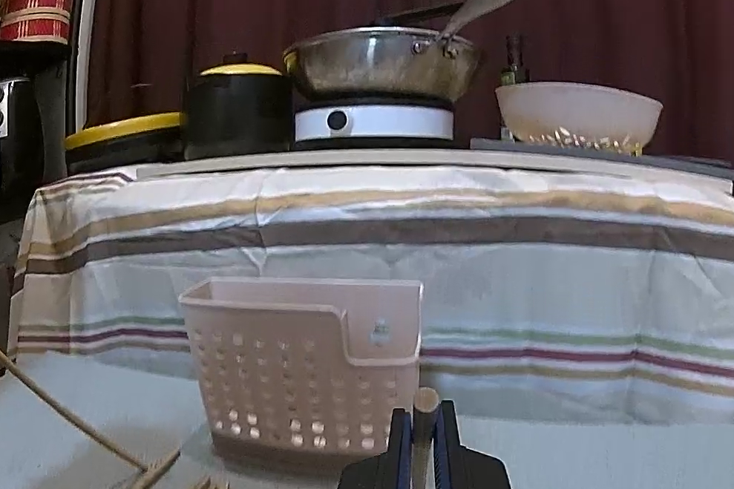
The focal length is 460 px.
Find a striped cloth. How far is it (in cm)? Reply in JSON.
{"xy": [578, 297], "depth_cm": 46.0}
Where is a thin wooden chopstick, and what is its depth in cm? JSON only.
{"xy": [157, 471], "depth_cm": 32.0}
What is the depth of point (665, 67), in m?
0.779
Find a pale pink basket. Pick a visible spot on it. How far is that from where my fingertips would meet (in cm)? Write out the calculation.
Where the fingertips would meet: at (423, 434), depth ≈ 12.9 cm
Pale pink basket: at (302, 364), depth ≈ 31.1 cm
Ahead = object depth − fingertip depth = 31.1 − 12.9 = 18.2 cm
Right of the fingertips ≈ -8.3 cm
Down from the fingertips ≈ 0.2 cm
Distance = √(ahead² + right² + down²) = √(18.2² + (-8.3)² + 0.2²) = 20.0 cm
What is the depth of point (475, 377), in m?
0.509
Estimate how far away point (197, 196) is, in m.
0.529
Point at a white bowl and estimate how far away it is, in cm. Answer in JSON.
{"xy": [545, 113], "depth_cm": 49.3}
